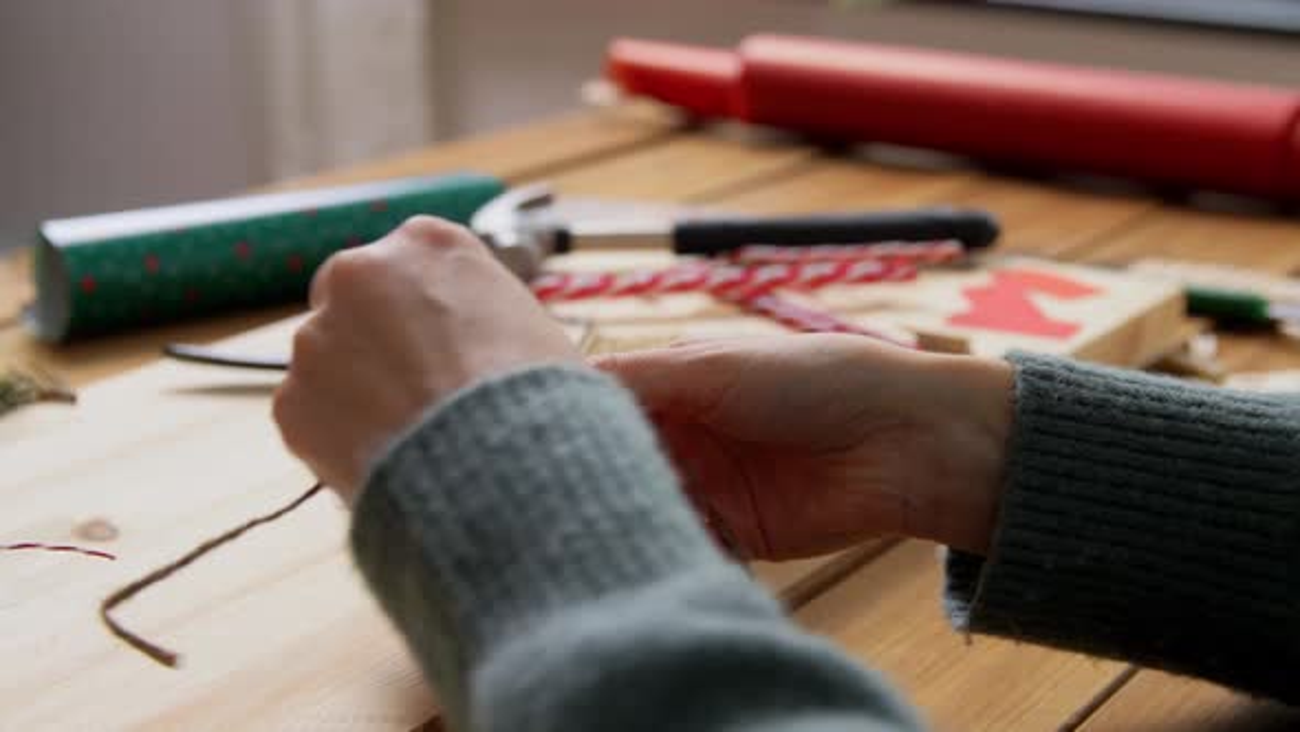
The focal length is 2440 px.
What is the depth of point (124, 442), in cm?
94.1
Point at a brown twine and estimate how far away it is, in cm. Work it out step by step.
Pixel: (177, 567)
Endpoints: (113, 633), (322, 483)
Span in the image = sqrt((322 - 113)^2 + (633 - 483)^2) = 257 px
Real span: about 8.0 cm
Depth = focal length * real span / span in the image = 2440 * 8.0 / 257 = 76.0 cm
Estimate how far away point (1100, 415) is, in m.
0.823
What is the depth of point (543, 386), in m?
0.714
